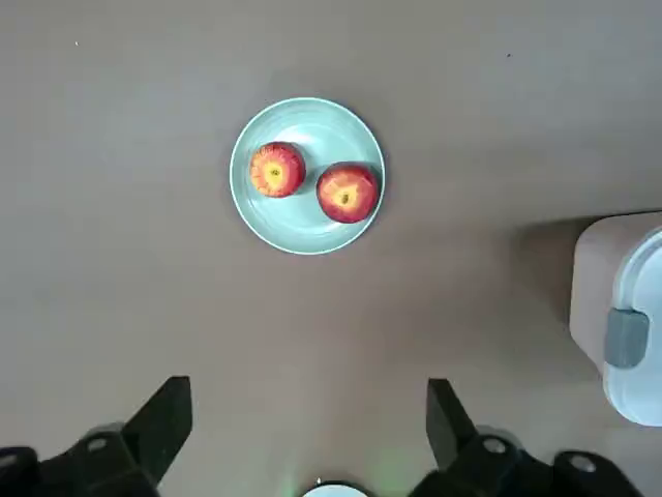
Question: Say whether the green plate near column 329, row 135 is less than 17 centimetres from the pincer tips. Return a boolean.
Answer: false

Question: Say whether the lid near column 633, row 346 is less than 23 centimetres from the pincer tips. Return a boolean.
Answer: false

Question: Say whether the apple near column 276, row 163 is less than 60 centimetres from the pincer tips. Return a boolean.
Answer: true

